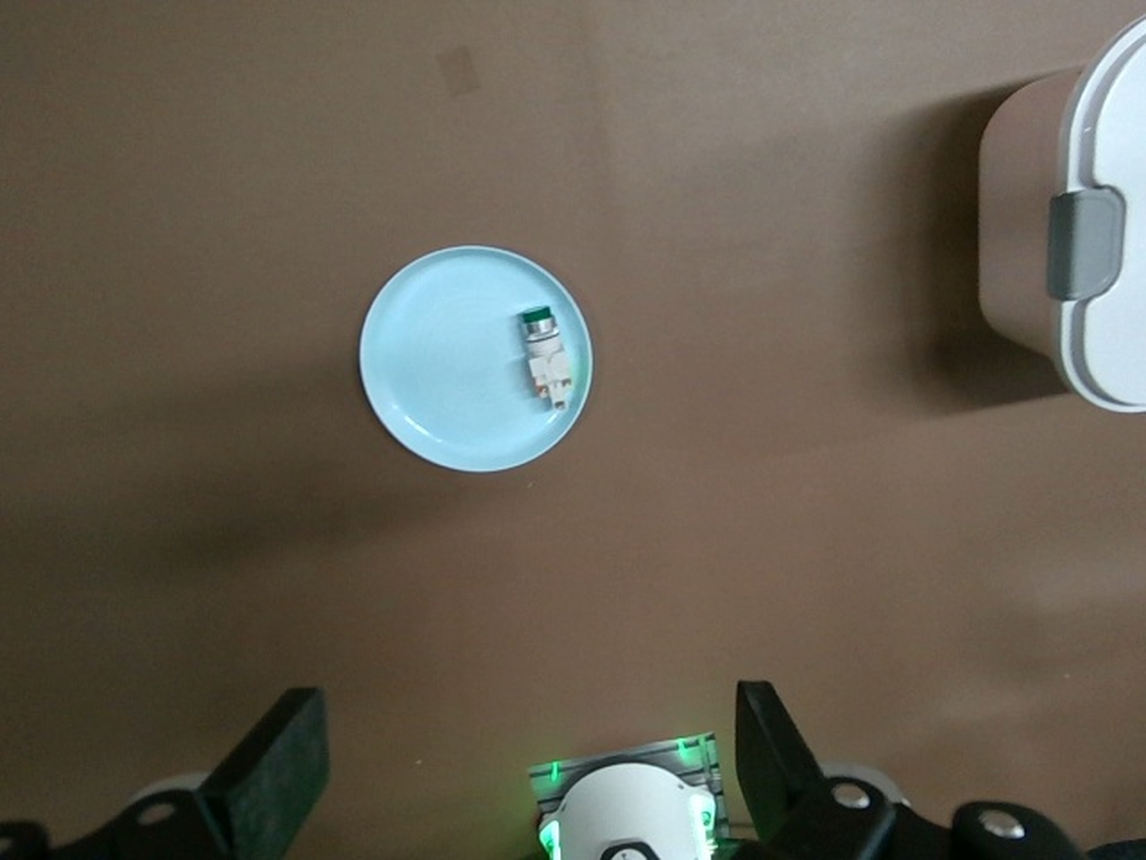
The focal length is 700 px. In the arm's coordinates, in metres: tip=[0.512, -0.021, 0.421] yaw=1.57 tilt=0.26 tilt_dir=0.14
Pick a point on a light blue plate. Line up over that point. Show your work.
Light blue plate: pixel (448, 384)
Spot straight below the gripper: (544, 343)
Gap right in the picture ≈ -0.081 m
Gap up in the picture ≈ -0.037 m
Picture right, in the arm's axes = (cos(yaw), sin(yaw)) = (cos(1.57), sin(1.57)) = (0.001, 1.000)
Picture up, in the arm's axes = (-sin(yaw), cos(yaw)) = (-1.000, 0.001)
Move = gap right * picture right + gap up * picture up = -0.081 * (0.001, 1.000) + (-0.037) * (-1.000, 0.001) = (0.037, -0.081) m
Target = tip + move = (0.512, -0.021) + (0.037, -0.081) = (0.549, -0.102) m
Length of the move = sqrt(0.037^2 + (-0.081)^2) = 0.089 m
Lined up already (within 0.02 m)? 0.089 >= 0.02, so no
